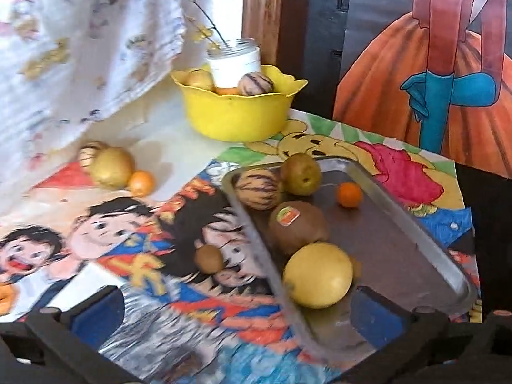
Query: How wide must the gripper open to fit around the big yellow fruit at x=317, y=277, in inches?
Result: 2.3 inches
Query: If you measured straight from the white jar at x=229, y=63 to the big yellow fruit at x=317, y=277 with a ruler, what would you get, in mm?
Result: 354 millimeters
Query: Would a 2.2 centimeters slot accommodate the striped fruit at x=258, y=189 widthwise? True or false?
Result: False
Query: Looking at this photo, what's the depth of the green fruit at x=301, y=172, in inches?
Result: 16.2 inches
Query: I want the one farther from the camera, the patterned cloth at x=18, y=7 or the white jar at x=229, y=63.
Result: The white jar
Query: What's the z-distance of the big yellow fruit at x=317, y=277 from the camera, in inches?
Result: 10.8 inches
